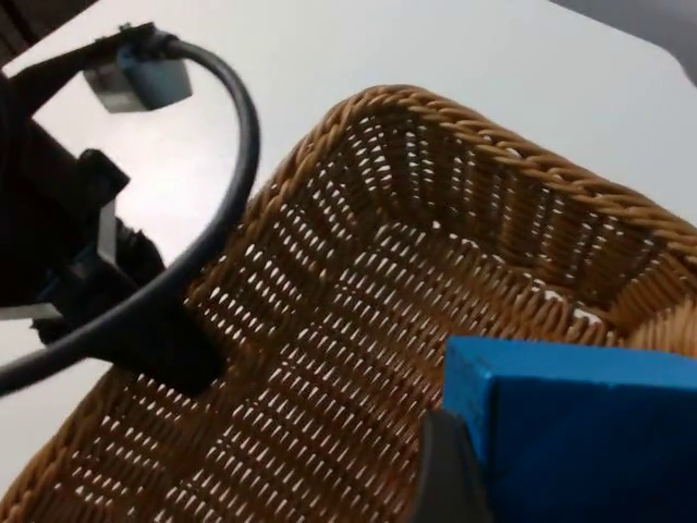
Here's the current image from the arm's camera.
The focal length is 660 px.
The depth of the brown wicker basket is 16.1 inches.
